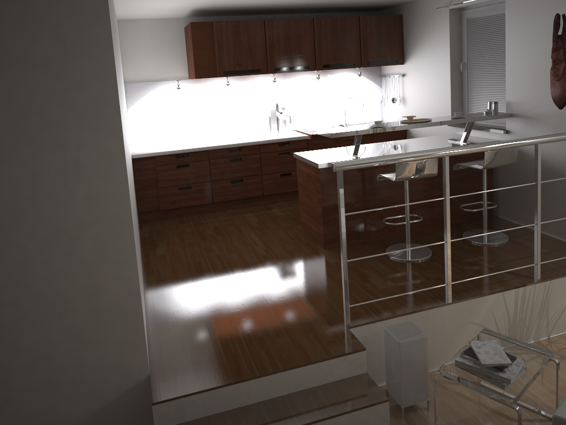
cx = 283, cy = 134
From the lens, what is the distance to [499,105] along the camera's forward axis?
4.96 m

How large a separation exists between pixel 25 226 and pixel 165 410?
117 cm

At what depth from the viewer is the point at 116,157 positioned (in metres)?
2.51

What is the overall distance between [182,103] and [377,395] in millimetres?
4325

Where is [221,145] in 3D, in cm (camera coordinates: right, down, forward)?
(-72, 12, 566)

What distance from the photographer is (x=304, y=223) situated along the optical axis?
4.83 metres

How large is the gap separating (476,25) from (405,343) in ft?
11.8

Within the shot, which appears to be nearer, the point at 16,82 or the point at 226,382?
the point at 16,82

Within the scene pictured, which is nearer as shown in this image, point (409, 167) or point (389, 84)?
point (409, 167)

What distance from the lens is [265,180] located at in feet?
19.4

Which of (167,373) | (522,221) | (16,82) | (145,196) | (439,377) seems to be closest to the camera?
(16,82)

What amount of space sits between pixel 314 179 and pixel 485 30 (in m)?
2.44

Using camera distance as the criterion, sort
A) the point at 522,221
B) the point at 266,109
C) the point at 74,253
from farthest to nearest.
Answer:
the point at 266,109
the point at 522,221
the point at 74,253

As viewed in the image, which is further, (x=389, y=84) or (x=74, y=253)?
(x=389, y=84)

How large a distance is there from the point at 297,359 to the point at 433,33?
13.7 ft

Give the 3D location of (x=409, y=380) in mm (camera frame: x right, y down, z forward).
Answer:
(744, 1437, 2837)

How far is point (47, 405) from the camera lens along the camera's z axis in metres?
2.54

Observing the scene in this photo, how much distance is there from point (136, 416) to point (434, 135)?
440 cm

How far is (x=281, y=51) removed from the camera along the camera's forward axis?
19.0ft

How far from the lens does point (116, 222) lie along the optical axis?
254 cm

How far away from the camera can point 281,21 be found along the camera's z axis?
5747 millimetres

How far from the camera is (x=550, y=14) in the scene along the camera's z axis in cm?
409

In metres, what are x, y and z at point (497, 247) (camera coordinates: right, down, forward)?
(1.84, 0.96, 4.15)
